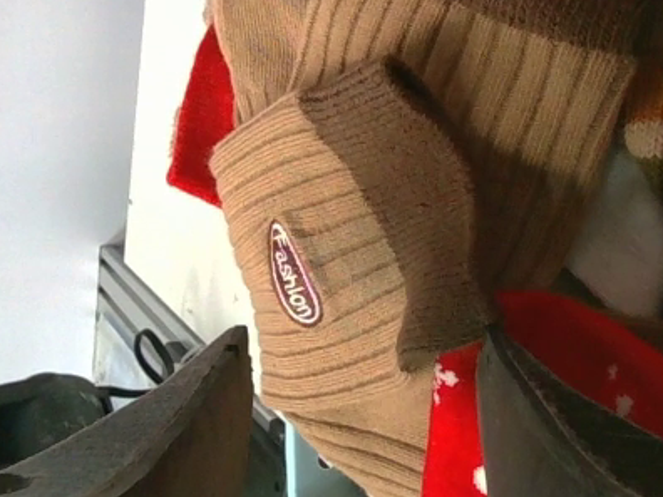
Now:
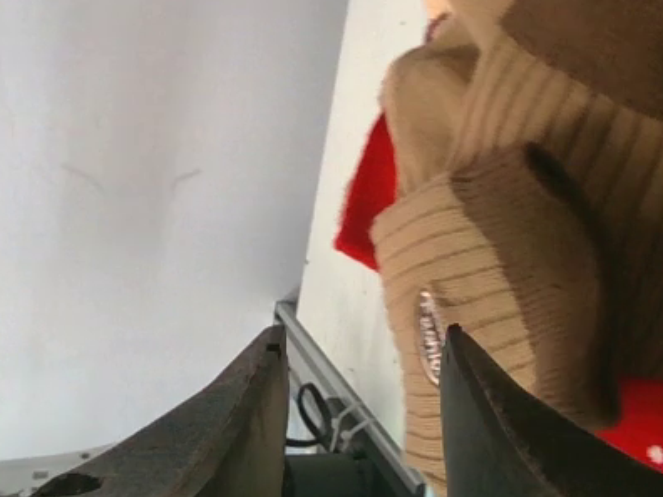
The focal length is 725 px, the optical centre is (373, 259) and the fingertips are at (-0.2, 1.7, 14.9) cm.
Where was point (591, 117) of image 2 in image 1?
[446, 28]
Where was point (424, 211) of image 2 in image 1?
[270, 137]
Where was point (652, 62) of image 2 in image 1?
out of view
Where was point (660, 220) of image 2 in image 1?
[522, 133]
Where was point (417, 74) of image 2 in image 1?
out of view
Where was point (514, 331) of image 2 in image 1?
[380, 255]
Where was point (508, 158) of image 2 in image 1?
[365, 73]
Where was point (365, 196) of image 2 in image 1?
[199, 124]
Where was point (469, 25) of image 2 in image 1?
out of view
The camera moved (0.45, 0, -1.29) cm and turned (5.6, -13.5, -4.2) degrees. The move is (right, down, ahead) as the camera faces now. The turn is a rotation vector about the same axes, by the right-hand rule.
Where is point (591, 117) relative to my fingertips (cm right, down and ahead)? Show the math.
In image 1: (446, 28)
Lens distortion: small
With the camera's turn undone = (446, 28) rotated by (-5.6, 13.5, 4.2) degrees = (637, 106)
Shift in x = 637 − 591 = 46 px
Pixels from centre = 637 − 373 = 264 px
Depth = (focal length × move right − pixels from centre × move ahead) ÷ shift = (725 × 0.45 − 264 × (-1.29)) ÷ 46 = (326.25 − (-340.56)) ÷ 46 = 666.81 ÷ 46 = 14.5 cm
Right of the camera = (x − centre x) × depth ÷ focal length = (591 − 373) × 14.5 ÷ 725 = 4.4 cm
Down from the camera = (y − centre y) × depth ÷ focal length = (117 − 259) × 14.5 ÷ 725 = -2.8 cm
From the fingertips = (right, down, depth) − fingertips = (4.4, -2.8, 14.5) − (-0.2, 1.7, 14.9) = (4.6, -4.5, -0.4) cm
Between the fingers? no
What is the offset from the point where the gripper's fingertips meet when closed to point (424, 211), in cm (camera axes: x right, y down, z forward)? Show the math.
In image 1: (270, 137)
Lens distortion: small
With the camera's turn undone = (270, 137) rotated by (-5.6, 13.5, 4.2) degrees = (448, 209)
Shift in x = 448 − 424 = 24 px
Pixels from centre = 448 − 373 = 75 px
Depth = (focal length × move right − pixels from centre × move ahead) ÷ shift = (725 × 0.45 − 75 × (-1.29)) ÷ 24 = (326.25 − (-96.75)) ÷ 24 = 423 ÷ 24 = 17.6 cm
Right of the camera = (x − centre x) × depth ÷ focal length = (424 − 373) × 17.6 ÷ 725 = 1.2 cm
Down from the camera = (y − centre y) × depth ÷ focal length = (211 − 259) × 17.6 ÷ 725 = -1.2 cm
From the fingertips = (right, down, depth) − fingertips = (1.2, -1.2, 17.6) − (-0.2, 1.7, 14.9) = (1.4, -2.9, 2.7) cm
Between the fingers? no
